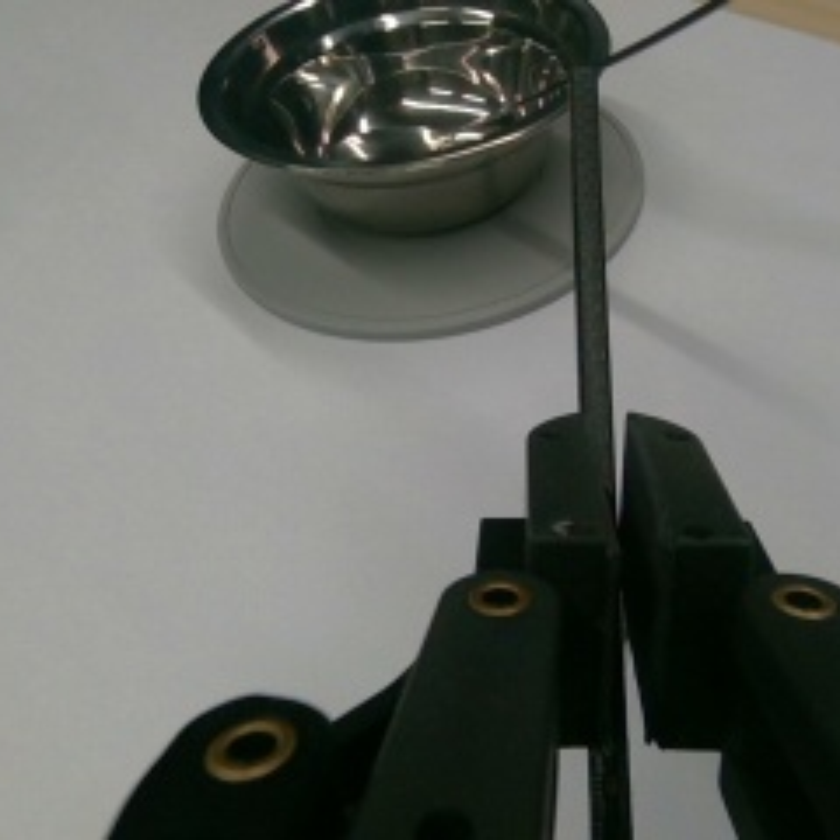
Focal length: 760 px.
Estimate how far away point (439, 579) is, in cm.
19.1
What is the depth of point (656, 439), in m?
0.095
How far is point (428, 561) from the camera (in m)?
0.194
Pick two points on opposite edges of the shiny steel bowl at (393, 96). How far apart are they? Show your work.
True size ≈ 11.1 cm
Opposite edges: (204, 117), (554, 117)
Apparent size = 554 - 204 = 350 px
